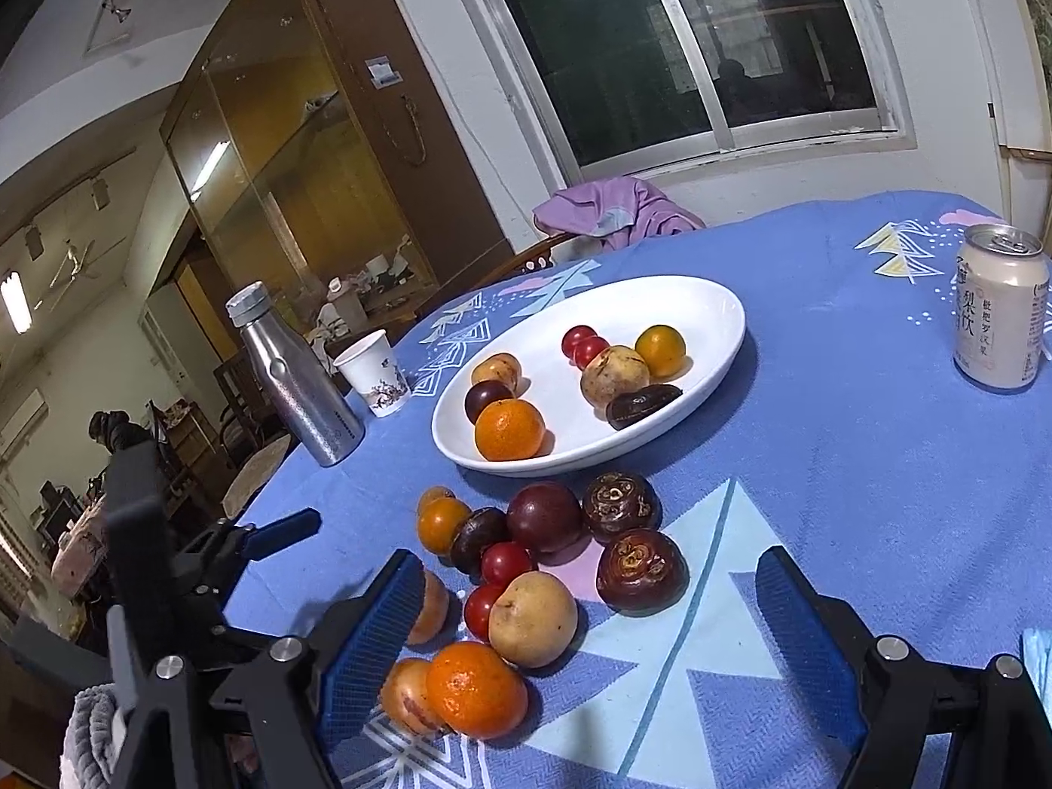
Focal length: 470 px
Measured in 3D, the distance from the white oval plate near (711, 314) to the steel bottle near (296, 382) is 41.4 centimeters.
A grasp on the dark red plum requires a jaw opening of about 4.0 centimeters.
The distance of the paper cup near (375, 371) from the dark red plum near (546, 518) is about 34.2 centimeters.
